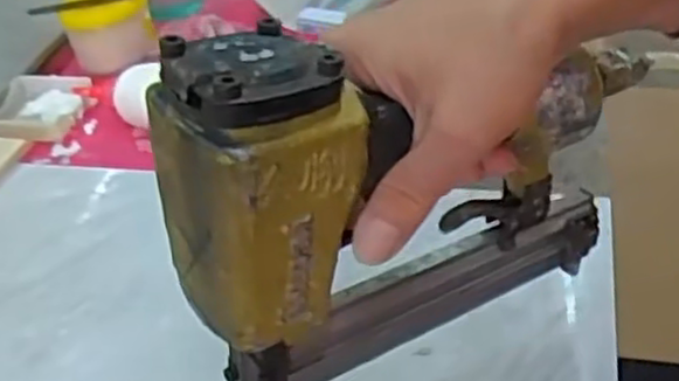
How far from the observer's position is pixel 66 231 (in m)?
0.581

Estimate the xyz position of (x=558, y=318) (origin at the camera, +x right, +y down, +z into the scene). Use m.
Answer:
(0.125, 0.073, 0.464)

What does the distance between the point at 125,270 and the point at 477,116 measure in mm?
320

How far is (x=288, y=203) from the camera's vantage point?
26.8 centimetres

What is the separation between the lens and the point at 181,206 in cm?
27.7

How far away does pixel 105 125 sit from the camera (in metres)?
0.732

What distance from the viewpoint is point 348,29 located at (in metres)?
0.310

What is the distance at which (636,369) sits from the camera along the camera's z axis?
2.589ft

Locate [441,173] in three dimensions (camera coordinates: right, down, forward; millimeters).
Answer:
(37, -6, 298)

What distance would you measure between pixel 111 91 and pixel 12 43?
187mm

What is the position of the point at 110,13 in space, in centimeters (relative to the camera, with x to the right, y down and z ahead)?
(-20.3, -15.8, 75.9)

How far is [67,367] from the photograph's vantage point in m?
0.484

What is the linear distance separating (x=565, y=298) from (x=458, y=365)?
77 millimetres

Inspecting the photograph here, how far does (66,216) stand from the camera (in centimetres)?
59.4

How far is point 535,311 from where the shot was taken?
0.467 meters

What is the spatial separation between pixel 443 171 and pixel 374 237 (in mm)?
36

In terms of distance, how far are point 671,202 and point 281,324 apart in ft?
2.492
